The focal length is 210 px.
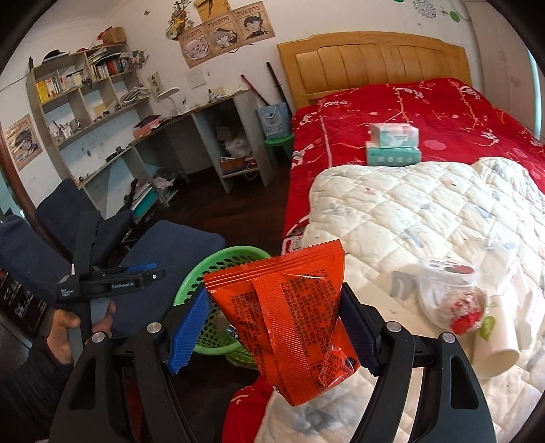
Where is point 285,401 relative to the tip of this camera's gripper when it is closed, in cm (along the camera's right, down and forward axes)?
(1.4, 15.7, 5.2)

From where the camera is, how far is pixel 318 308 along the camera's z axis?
0.10 metres

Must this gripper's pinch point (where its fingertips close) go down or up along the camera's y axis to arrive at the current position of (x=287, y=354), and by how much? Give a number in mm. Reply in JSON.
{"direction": "down", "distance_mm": 25}

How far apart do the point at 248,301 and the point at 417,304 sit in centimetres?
21.7

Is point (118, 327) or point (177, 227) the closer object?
point (118, 327)

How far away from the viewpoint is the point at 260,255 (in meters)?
0.46

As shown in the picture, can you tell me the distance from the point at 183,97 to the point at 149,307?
1924mm

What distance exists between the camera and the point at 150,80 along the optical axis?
4.750ft

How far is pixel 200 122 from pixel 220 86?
50.9cm

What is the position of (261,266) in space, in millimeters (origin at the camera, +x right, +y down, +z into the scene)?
(-6, 18, 112)

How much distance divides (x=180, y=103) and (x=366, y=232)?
6.811ft

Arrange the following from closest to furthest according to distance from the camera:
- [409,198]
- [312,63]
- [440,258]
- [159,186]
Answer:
[440,258] < [409,198] < [312,63] < [159,186]

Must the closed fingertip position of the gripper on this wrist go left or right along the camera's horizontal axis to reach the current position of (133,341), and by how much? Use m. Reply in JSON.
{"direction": "left", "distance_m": 0.053}

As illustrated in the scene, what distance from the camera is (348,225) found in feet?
1.09

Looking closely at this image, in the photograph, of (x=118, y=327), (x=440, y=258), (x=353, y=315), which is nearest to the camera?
(x=353, y=315)

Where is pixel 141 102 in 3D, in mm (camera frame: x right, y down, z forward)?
(-1401, -1397, 1611)

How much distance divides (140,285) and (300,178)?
23.21 inches

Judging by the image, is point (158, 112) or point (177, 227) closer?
point (177, 227)

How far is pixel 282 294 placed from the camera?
10.3cm

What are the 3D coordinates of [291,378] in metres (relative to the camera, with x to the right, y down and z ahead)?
(0.010, 0.075, 0.088)

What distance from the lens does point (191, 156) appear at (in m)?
2.07

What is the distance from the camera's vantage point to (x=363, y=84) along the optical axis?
3.973ft

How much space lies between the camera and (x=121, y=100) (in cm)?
130.4

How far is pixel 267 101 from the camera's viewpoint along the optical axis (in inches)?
61.84

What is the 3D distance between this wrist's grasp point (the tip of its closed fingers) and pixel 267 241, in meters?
1.06

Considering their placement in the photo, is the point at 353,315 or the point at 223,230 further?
the point at 223,230

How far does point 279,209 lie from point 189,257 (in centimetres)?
88.1
